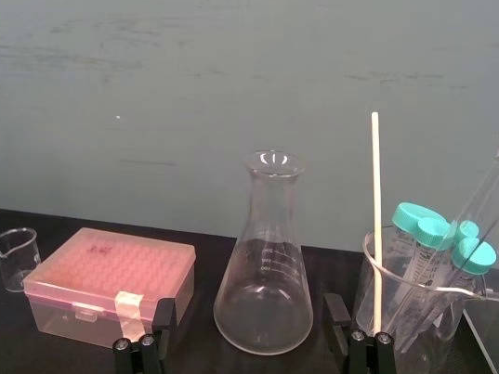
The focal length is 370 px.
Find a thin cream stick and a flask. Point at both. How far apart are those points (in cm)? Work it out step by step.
Thin cream stick: pixel (377, 212), depth ≈ 27.1 cm
Flask: pixel (264, 260), depth ≈ 26.7 cm
Gap across the image ≈ 9.1 cm
Depth gap = 27.1 - 26.7 = 0.4 cm
Distance = √(gap across the image² + depth gap²) = √(9.1² + 0.4²) = 9.1 cm
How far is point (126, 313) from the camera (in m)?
0.257
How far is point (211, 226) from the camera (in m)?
0.739
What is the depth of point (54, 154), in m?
0.734
